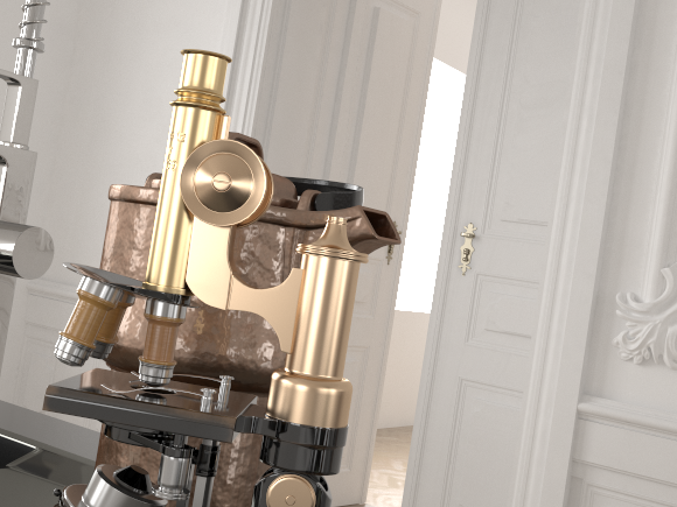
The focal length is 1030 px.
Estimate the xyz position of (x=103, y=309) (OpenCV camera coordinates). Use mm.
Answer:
(-110, 26, 478)

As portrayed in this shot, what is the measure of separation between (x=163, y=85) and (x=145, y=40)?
0.24 metres

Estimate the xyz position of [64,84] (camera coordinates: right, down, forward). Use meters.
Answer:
(-1.19, -0.74, 4.40)

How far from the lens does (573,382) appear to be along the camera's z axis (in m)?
3.09

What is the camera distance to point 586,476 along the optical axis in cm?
308

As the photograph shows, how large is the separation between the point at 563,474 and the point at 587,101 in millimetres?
1113

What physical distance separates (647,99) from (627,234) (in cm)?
40

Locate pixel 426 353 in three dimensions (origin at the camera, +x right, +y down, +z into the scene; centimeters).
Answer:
(34, 38, 402)

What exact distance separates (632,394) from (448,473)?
1078 millimetres

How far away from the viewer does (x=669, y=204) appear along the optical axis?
300 centimetres

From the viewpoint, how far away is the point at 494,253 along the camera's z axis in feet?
12.8

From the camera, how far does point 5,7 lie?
4085mm

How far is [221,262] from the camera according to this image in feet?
1.61

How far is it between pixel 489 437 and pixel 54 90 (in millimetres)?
2303

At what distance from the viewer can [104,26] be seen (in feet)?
14.2

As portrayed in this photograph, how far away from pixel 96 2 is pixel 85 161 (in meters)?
0.70

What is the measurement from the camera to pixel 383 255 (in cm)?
474

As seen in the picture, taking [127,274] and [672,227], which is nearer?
[127,274]

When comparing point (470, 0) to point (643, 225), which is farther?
point (470, 0)

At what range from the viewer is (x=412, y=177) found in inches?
190

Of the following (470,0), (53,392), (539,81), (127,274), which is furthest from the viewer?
(470,0)

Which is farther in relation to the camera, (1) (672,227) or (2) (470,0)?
(2) (470,0)

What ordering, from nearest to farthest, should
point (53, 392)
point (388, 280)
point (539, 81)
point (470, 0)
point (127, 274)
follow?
point (53, 392) < point (127, 274) < point (539, 81) < point (388, 280) < point (470, 0)
